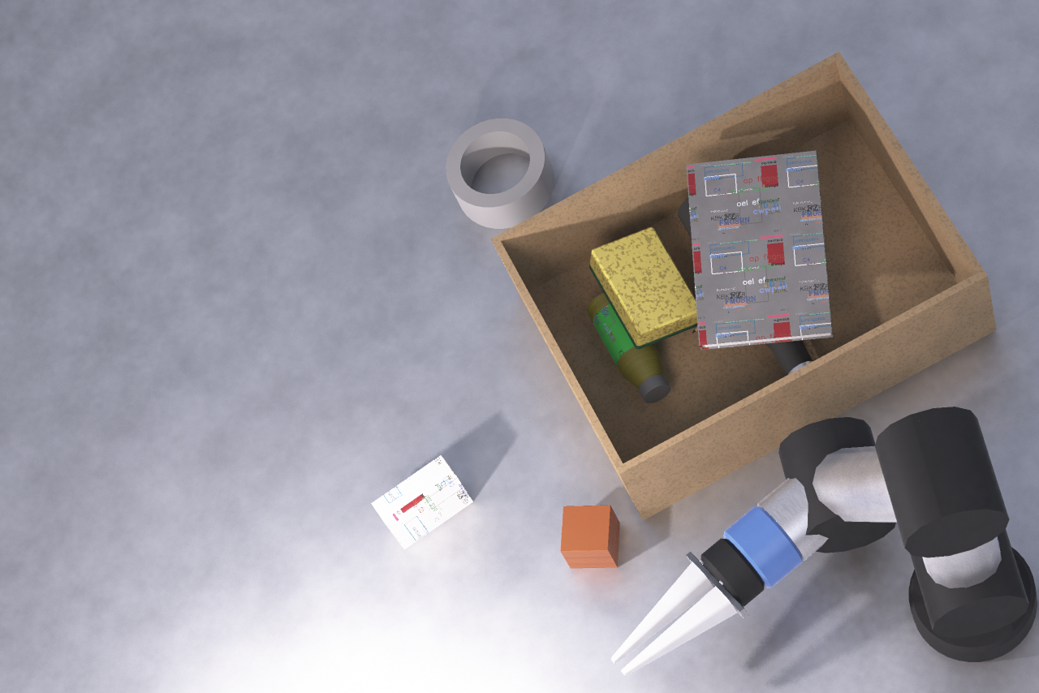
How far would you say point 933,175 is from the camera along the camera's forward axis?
2728mm

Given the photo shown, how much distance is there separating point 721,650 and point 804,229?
0.423 m

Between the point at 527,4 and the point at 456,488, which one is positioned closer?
the point at 456,488

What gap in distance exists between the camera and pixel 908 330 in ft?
8.377

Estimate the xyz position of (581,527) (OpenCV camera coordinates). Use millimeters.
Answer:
(61, 178, 2596)

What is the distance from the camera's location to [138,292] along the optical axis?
9.486ft

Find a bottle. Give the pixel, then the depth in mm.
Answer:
(627,355), 2669 mm

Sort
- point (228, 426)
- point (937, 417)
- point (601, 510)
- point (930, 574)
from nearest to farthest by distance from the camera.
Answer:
point (937, 417), point (930, 574), point (601, 510), point (228, 426)

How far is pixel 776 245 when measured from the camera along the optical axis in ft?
8.589

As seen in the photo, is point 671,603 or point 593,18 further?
point 593,18

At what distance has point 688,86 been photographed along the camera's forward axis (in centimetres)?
284.3

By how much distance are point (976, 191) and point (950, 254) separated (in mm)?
122

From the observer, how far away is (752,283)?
8.567 ft

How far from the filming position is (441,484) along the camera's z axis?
2626 mm

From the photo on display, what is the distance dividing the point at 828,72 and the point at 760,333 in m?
0.290

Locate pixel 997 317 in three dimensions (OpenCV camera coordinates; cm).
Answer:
(47.7, -2.9, 264.3)

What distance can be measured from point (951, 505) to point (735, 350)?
0.530m

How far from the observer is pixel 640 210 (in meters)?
2.742
